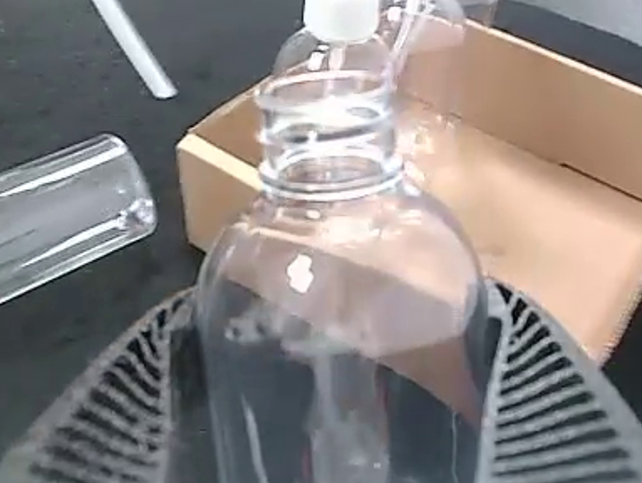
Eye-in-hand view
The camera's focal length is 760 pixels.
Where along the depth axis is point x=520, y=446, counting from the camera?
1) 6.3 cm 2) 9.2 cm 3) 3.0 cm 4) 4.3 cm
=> 2
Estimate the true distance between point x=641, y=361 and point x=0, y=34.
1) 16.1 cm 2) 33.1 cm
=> 2
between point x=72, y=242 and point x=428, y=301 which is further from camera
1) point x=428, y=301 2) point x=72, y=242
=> 2
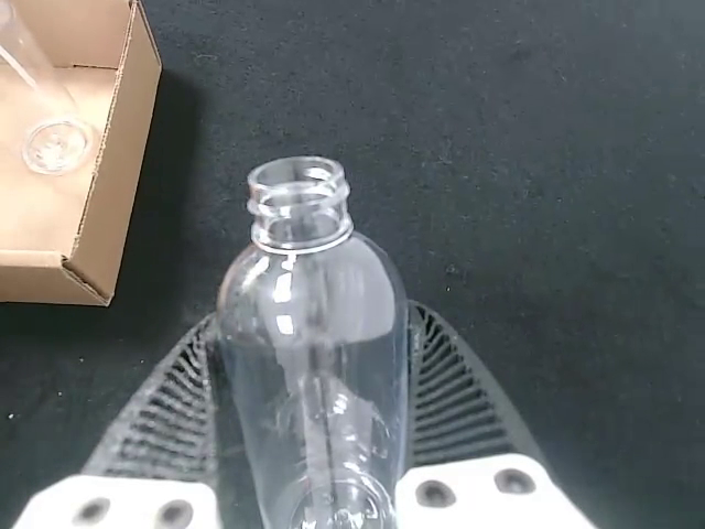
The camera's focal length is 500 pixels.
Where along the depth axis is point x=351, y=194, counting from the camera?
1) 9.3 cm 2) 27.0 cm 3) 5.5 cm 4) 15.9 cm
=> 2
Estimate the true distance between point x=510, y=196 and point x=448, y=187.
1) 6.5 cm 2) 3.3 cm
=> 2
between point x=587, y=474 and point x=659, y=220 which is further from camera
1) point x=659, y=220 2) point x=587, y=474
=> 1
